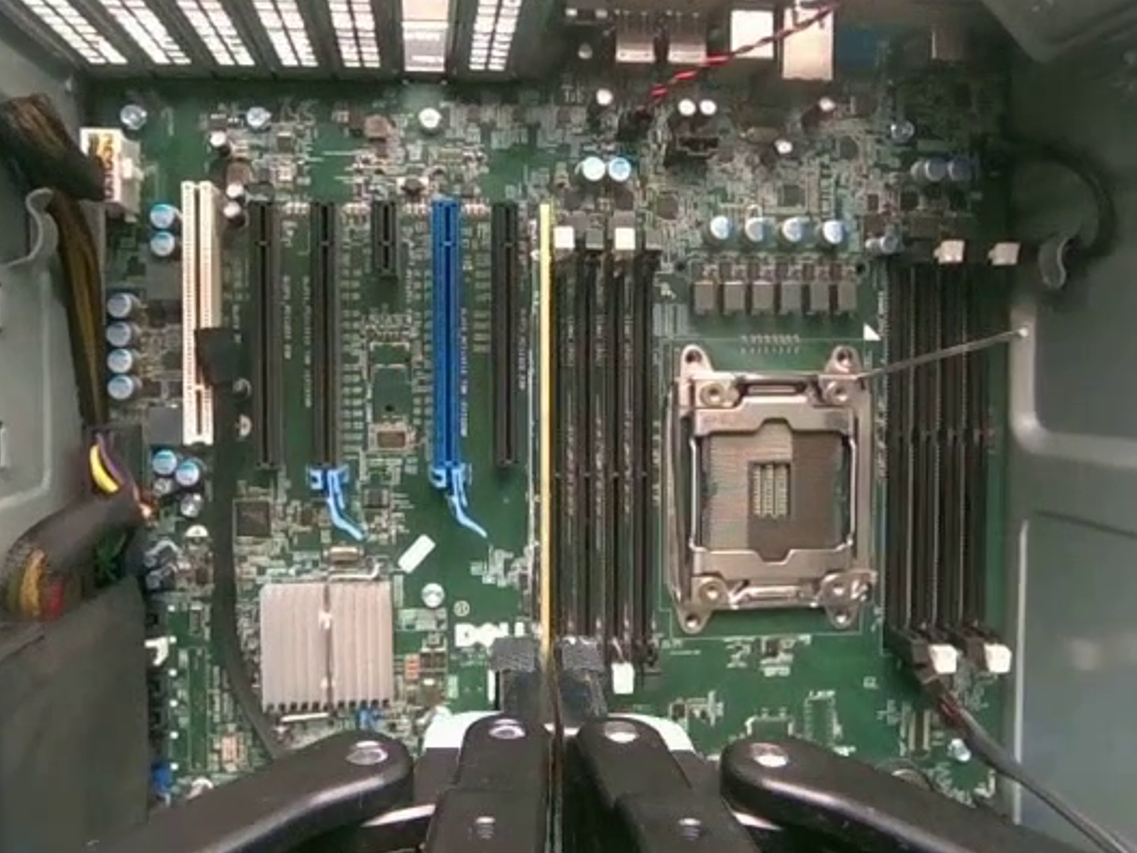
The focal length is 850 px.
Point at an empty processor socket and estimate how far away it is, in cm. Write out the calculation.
Position in the image: (769, 485)
Edges: (765, 374), (768, 607)
Apparent size = sqrt((768 - 765)^2 + (607 - 374)^2) = 233 px
Actual size: about 8.3 cm
Depth = focal length * actual size / apparent size = 850 * 8.3 / 233 = 30.3 cm
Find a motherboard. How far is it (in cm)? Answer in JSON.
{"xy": [388, 291], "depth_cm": 29.5}
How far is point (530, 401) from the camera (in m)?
0.296
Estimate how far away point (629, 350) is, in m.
0.300
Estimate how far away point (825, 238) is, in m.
0.299
